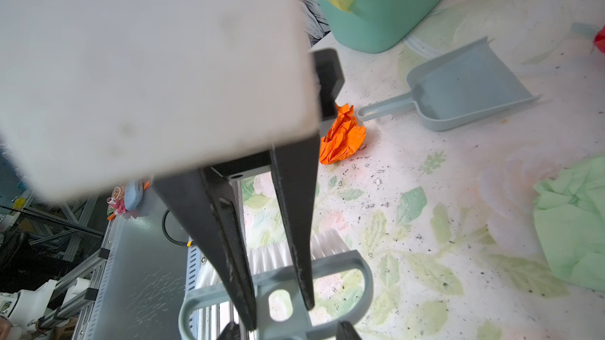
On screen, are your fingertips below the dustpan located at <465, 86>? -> Yes.
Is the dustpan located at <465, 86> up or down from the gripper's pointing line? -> The gripper should go up.
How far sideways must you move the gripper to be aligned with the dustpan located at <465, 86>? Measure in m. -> Approximately 0.246 m right.
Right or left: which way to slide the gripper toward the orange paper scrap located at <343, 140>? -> Right!
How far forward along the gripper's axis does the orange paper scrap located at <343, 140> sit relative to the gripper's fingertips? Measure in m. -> About 0.305 m, forward only.
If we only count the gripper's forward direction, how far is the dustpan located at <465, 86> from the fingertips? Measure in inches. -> 11.2 in ahead.
